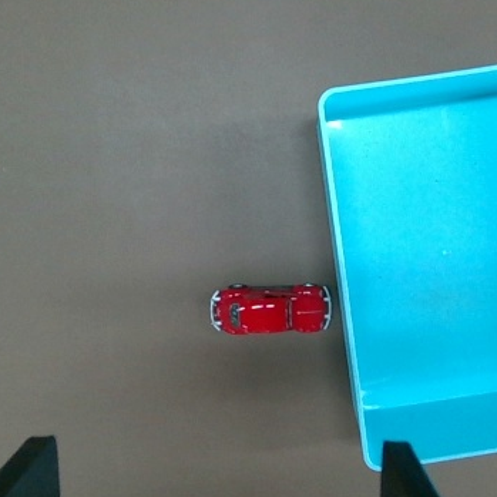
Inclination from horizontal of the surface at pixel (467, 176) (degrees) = 1
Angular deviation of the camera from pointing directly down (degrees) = 6
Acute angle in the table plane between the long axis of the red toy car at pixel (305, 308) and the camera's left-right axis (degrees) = 0
